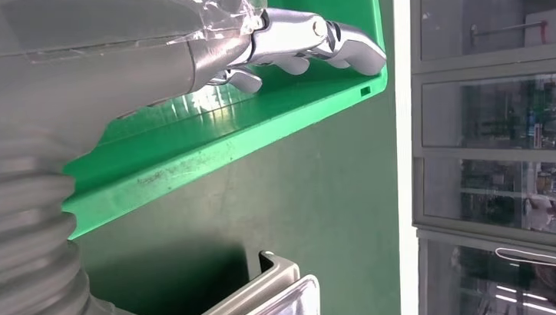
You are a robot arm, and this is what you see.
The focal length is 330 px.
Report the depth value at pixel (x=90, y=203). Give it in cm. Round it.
16 cm from the camera.
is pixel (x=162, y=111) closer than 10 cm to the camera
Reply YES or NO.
NO
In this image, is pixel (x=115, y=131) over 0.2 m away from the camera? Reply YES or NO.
YES
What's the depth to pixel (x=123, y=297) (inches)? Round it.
11 in or so.
